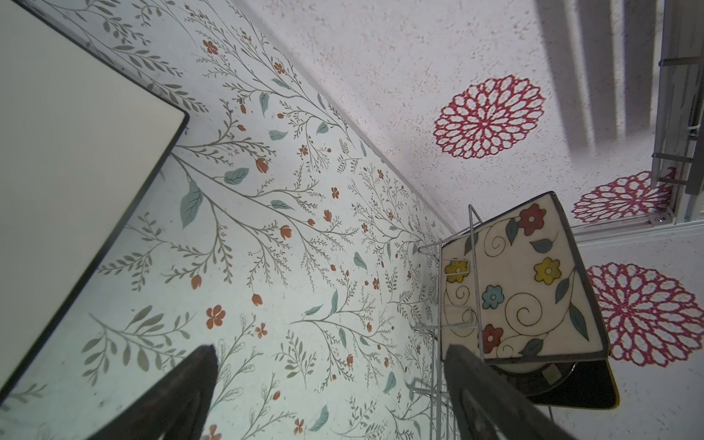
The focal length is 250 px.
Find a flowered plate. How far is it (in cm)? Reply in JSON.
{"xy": [539, 309], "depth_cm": 30.6}
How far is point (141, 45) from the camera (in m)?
0.216
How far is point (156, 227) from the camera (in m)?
0.192
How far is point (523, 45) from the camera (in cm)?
34.4
